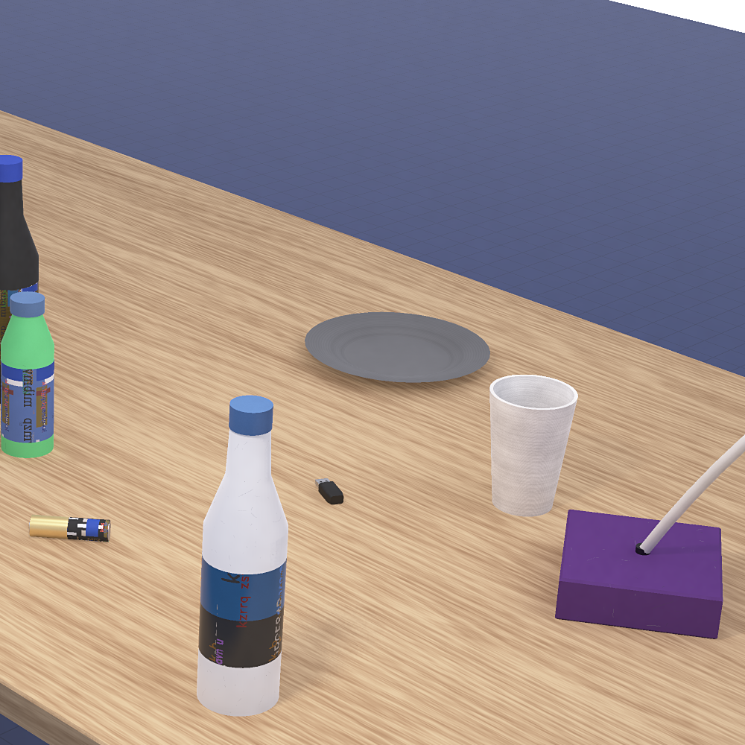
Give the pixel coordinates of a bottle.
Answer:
[27,379]

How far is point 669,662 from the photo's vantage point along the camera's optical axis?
159.0 centimetres

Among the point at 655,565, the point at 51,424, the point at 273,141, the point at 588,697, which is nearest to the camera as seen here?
the point at 588,697

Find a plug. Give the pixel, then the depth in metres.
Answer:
(329, 491), 1.804 metres

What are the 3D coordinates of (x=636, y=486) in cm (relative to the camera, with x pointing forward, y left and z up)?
(187.8, -24.0, -10.3)

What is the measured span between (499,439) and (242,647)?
407mm

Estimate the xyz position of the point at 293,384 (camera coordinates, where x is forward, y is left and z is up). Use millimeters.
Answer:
(2041, 78, -12)

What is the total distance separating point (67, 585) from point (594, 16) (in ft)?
16.870

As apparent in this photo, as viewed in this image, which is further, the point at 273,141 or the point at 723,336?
the point at 273,141

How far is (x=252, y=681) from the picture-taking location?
1471 mm

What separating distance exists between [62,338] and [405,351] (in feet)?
1.153

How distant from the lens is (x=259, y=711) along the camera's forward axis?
1.485m

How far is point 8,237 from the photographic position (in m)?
1.899

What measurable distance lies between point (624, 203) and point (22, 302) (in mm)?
3100

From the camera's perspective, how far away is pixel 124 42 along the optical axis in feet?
19.146

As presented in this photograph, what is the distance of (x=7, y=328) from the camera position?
181.9 cm

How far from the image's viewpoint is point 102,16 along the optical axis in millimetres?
6097

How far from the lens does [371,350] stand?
212.7 centimetres
